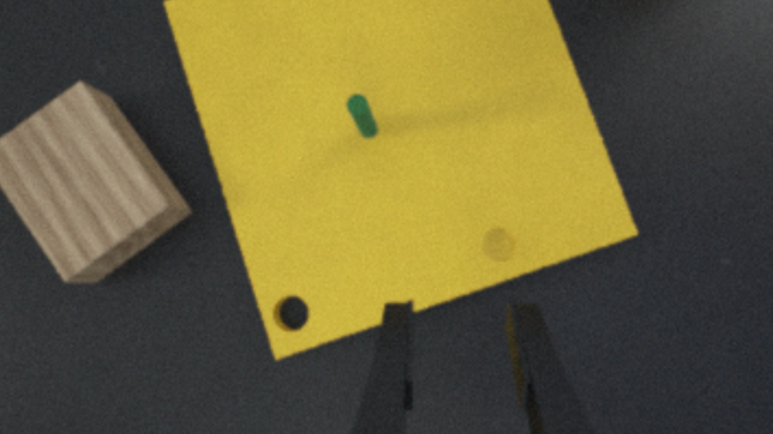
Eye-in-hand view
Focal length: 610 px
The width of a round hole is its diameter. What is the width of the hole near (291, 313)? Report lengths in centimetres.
1.8
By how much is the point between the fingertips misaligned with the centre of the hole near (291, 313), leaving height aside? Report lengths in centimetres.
7.6
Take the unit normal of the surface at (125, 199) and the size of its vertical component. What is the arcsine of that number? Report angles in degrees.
90
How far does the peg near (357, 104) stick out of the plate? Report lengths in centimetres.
4.4
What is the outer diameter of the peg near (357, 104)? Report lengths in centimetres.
0.9
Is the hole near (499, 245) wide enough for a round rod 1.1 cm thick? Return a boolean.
true
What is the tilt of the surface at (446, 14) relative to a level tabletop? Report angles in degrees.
0
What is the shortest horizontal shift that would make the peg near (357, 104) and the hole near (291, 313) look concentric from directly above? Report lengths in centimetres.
9.7
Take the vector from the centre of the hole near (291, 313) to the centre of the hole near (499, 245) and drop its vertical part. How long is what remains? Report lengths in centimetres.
10.5
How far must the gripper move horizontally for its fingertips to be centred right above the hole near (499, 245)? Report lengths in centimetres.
3.5
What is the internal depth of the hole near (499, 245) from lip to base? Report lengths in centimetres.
0.4
